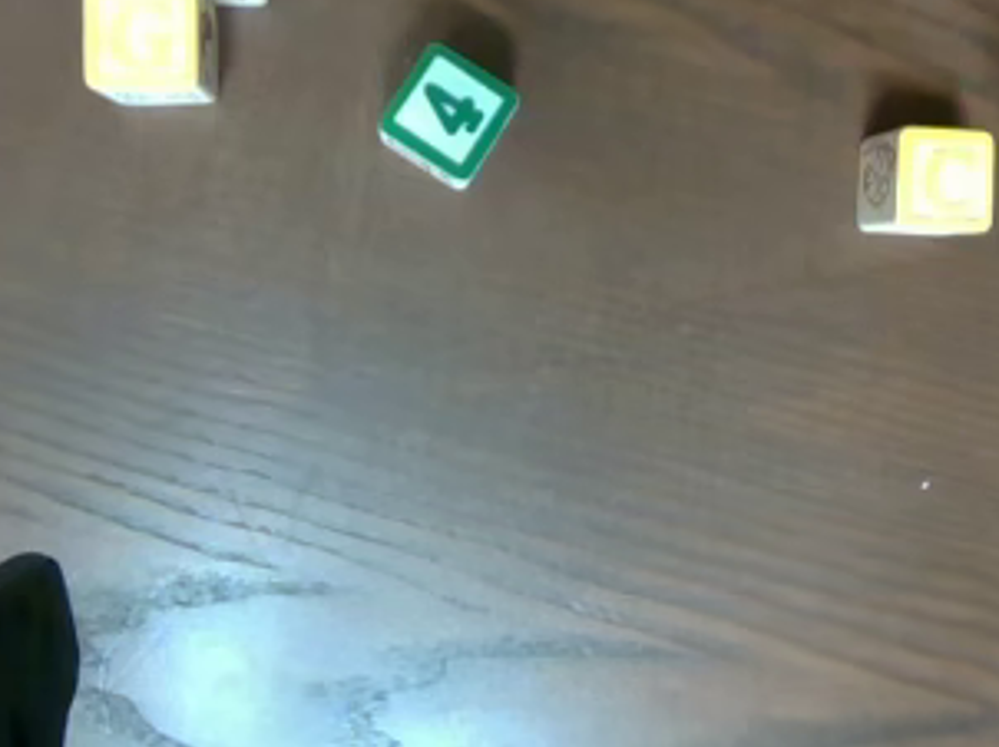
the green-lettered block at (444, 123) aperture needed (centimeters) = 3.0
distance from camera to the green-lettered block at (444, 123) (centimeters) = 30.0
